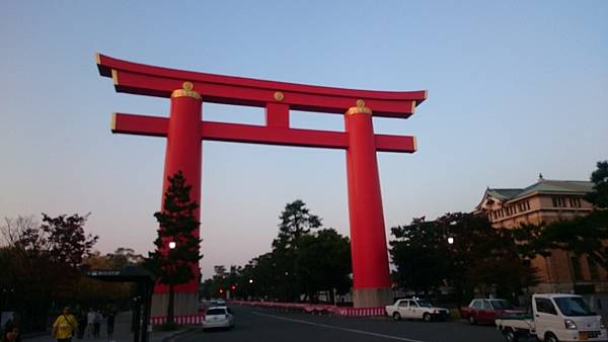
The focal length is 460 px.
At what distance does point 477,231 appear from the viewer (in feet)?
124

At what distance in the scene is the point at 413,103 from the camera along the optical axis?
126 feet

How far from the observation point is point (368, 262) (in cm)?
3512

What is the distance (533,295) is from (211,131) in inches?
950

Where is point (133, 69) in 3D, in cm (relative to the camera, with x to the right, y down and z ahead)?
(-1132, -675, 3081)

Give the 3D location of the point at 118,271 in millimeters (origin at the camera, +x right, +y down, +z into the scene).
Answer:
(-5354, 2903, 13383)

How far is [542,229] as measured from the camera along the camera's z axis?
87.7 feet

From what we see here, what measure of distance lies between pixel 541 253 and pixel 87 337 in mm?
25347

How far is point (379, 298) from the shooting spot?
34.7 metres

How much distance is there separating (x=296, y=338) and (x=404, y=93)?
24.6 meters

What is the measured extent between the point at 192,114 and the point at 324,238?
27639 millimetres

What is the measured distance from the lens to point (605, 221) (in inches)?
874

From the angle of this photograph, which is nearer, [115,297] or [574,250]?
[574,250]

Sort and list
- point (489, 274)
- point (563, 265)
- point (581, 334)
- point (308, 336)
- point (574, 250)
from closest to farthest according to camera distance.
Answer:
point (581, 334)
point (308, 336)
point (574, 250)
point (489, 274)
point (563, 265)

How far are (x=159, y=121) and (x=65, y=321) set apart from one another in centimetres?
2174

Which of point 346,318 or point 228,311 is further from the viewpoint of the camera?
point 346,318

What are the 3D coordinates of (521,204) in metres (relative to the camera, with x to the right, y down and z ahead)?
(29.04, 4.53, 62.09)

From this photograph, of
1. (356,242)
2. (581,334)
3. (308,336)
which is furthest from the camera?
(356,242)

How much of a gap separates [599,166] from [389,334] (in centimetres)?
1488

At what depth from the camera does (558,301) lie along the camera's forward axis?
13391mm

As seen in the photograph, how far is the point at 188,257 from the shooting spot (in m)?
27.9

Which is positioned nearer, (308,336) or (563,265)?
(308,336)

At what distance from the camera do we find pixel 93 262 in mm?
54812
